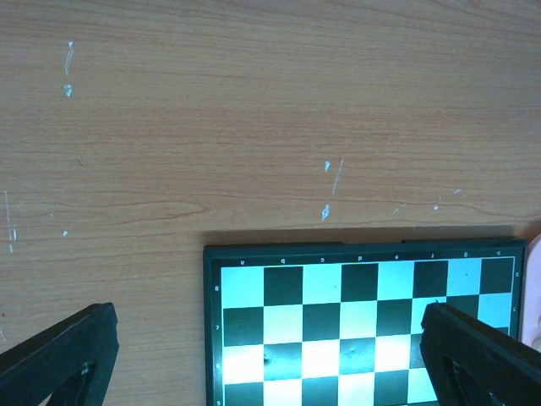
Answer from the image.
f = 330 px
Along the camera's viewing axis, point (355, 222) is 11.1 in out.
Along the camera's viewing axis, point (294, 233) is 10.8 in out.
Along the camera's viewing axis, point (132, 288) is 10.3 in out.
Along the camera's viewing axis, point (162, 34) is 9.7 in out.
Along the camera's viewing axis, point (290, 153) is 10.6 in out.
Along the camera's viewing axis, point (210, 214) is 10.4 in out.
